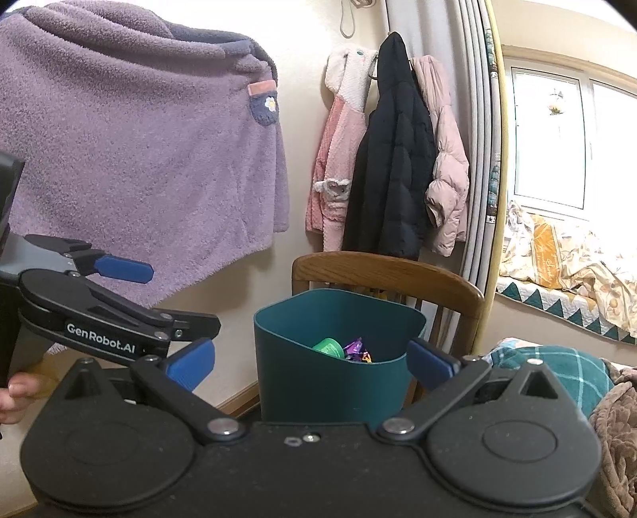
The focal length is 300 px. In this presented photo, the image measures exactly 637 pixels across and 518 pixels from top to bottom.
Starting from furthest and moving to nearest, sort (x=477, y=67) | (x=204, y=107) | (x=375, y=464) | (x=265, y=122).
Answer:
1. (x=477, y=67)
2. (x=265, y=122)
3. (x=204, y=107)
4. (x=375, y=464)

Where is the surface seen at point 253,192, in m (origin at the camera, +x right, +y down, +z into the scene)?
(-0.168, -0.218, 0.779)

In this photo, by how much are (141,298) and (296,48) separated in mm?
1088

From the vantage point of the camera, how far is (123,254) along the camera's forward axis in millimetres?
518

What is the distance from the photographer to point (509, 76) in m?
1.364

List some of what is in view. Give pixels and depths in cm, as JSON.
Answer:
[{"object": "purple fleece", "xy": [139, 139], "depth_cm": 48.9}]

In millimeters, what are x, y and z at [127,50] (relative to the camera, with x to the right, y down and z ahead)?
(-376, -442, 375)

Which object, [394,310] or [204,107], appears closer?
[394,310]

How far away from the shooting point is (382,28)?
3.745 ft

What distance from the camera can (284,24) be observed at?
0.868 meters

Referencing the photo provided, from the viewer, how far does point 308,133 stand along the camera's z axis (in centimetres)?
115.7

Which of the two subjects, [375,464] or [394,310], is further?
[394,310]

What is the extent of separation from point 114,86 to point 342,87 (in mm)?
947

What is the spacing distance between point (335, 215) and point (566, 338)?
4.259ft

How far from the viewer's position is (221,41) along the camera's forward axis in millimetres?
537

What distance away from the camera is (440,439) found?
0.050 metres

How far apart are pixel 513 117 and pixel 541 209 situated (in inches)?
25.12

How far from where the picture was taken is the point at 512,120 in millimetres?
1461
